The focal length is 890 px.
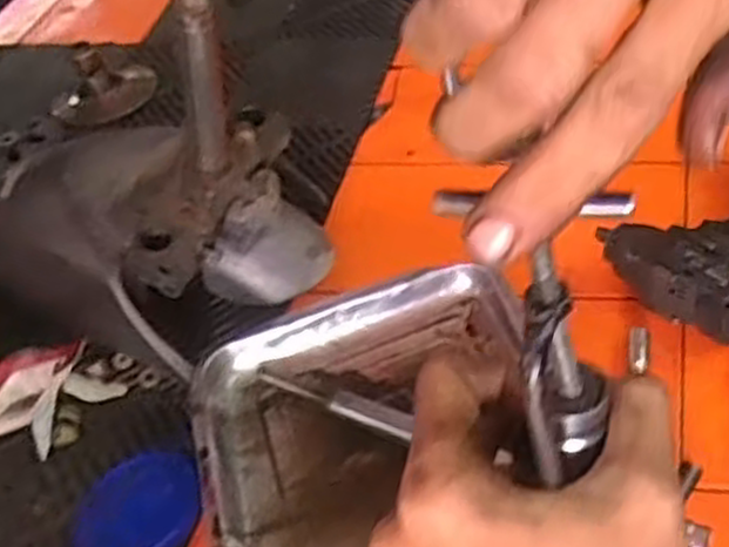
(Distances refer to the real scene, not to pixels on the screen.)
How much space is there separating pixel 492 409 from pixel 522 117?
0.14 m

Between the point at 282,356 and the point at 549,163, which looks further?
the point at 282,356

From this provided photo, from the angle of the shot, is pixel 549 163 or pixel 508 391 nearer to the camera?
pixel 549 163

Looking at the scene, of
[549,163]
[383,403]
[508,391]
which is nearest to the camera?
[549,163]

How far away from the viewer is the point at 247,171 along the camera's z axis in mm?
881

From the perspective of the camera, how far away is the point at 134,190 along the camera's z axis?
874 millimetres

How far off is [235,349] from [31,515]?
0.21m

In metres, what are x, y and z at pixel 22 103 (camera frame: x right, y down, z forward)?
(-0.456, -0.243, 1.383)

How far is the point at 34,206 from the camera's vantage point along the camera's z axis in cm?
93.7

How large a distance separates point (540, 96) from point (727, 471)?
0.61 meters

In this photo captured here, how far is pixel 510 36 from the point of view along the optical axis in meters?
0.18

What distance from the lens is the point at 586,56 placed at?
181mm

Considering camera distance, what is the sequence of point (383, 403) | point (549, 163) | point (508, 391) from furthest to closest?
point (383, 403) → point (508, 391) → point (549, 163)

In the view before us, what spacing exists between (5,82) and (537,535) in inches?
53.27

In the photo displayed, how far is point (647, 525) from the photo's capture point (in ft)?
0.83

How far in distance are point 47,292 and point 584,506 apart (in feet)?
2.61

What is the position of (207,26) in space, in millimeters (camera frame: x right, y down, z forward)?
(-112, -188, 709)

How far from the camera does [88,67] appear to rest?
4.214 feet

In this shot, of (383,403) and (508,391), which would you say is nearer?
(508,391)

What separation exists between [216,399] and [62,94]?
64.2 cm

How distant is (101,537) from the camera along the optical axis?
32.83 inches

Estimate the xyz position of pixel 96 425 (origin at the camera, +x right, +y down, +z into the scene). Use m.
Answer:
(-0.232, 0.136, 0.921)

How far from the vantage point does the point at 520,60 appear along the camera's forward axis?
18.2cm
